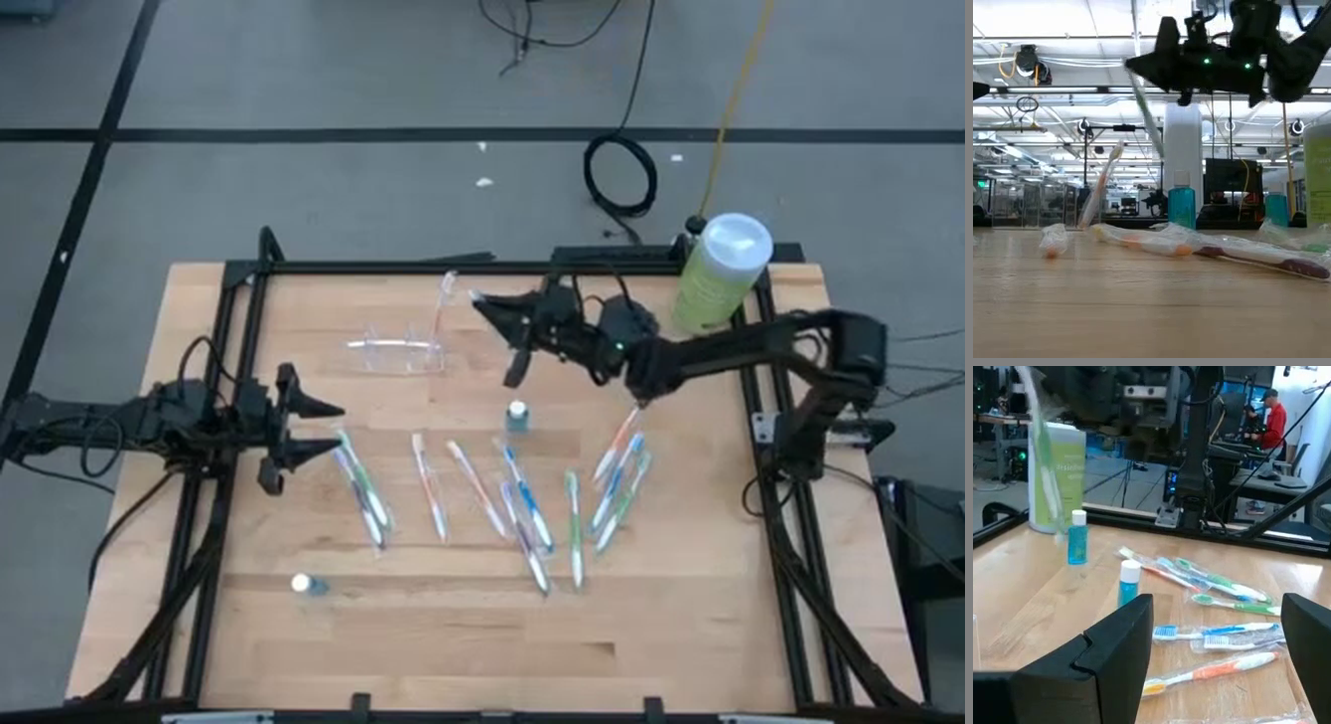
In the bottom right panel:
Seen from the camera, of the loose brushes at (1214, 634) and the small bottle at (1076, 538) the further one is the small bottle.
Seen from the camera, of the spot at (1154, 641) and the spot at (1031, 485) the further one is the spot at (1031, 485).
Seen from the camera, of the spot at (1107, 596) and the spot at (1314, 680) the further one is the spot at (1107, 596).
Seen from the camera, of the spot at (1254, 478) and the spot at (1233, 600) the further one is the spot at (1254, 478).
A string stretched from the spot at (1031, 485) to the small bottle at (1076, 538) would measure 188 millimetres.
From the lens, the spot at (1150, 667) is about 342 millimetres away.
